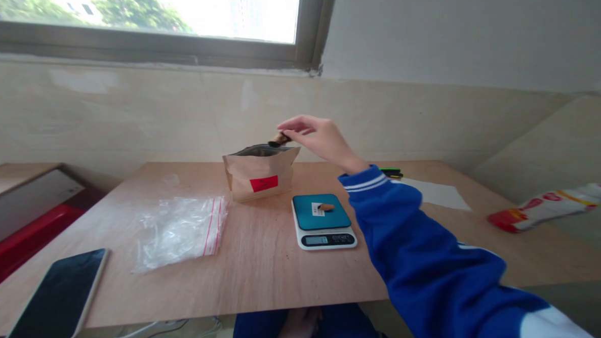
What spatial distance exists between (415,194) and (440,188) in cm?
51.0

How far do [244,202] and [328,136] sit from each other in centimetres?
34.8

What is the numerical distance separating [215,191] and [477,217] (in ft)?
2.49

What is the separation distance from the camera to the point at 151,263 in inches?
10.40

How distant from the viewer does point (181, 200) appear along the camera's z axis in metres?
0.36

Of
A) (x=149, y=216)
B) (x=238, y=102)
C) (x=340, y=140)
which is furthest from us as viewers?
(x=238, y=102)

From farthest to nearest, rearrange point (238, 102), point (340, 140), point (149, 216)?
point (238, 102) → point (149, 216) → point (340, 140)

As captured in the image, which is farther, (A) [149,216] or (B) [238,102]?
(B) [238,102]

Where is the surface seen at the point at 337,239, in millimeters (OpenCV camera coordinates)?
(82, 211, 372)

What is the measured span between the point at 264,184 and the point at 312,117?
9.41 inches

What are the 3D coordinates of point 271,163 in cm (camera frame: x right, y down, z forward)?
(-6.2, -1.6, 33.7)

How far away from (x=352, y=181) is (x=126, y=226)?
510 mm

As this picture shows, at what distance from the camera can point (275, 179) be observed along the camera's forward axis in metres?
0.39

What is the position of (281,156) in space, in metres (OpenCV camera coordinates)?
(-0.041, -0.035, 0.344)

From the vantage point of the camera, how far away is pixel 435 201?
21.14 inches

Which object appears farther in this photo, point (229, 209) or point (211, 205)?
point (229, 209)

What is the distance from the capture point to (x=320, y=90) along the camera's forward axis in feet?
1.50

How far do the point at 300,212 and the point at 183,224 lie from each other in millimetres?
263

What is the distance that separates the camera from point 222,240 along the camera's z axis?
346 mm

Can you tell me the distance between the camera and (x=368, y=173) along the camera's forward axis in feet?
0.74

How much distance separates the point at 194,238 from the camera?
30.6cm

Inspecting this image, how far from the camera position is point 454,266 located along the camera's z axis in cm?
18.7
